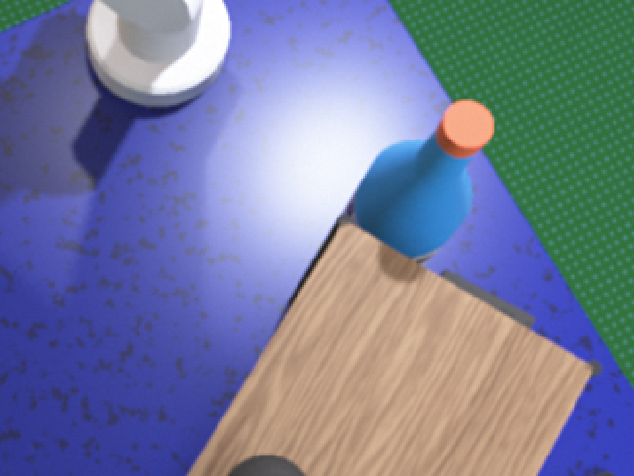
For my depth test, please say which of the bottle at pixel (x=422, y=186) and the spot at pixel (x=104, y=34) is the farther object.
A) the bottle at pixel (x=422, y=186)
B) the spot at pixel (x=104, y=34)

B

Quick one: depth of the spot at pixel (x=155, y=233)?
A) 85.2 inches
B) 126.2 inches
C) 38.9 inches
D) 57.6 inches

C

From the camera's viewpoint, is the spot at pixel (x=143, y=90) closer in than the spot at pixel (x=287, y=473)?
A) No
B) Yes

A

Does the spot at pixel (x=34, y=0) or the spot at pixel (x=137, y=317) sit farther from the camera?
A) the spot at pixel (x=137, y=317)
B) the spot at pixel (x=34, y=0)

B

